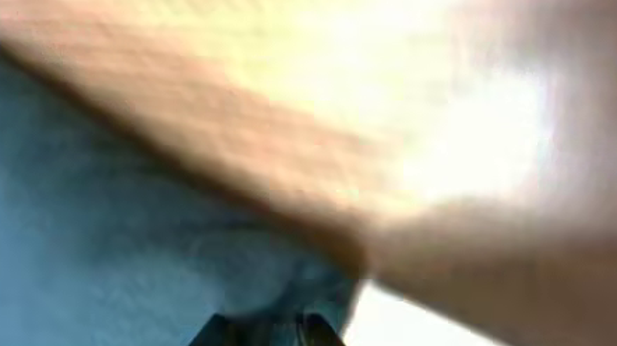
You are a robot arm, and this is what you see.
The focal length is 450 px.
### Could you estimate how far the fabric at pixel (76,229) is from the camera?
The camera is 12.9 centimeters from the fabric at pixel (76,229).

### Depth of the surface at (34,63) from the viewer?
The camera is 16.1 centimeters from the surface at (34,63).

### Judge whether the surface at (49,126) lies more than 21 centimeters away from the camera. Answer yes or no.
No

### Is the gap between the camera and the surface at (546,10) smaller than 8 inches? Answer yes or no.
Yes

